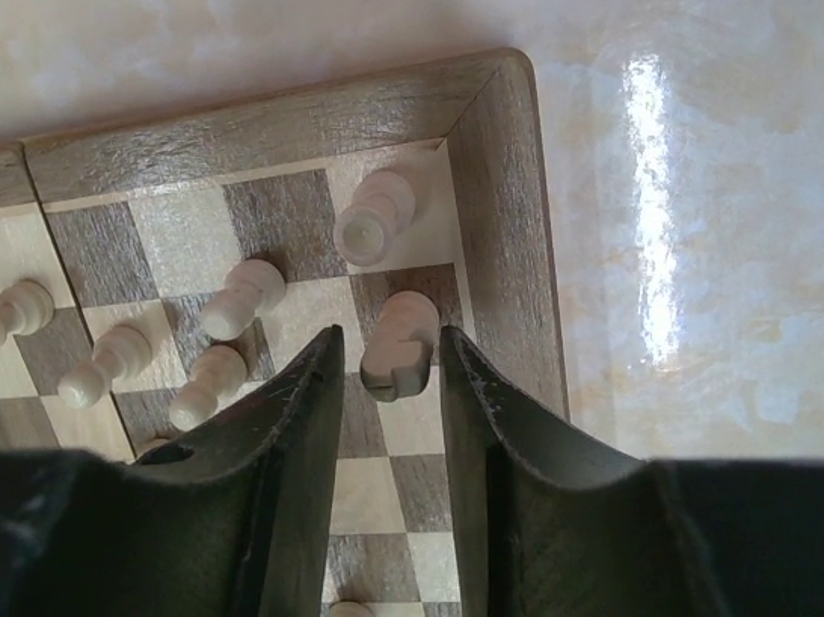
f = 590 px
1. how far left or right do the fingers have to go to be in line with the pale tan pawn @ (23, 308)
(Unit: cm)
Best guess: 11.1 cm to the left.
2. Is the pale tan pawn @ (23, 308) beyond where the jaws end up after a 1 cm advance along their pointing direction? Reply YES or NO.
YES
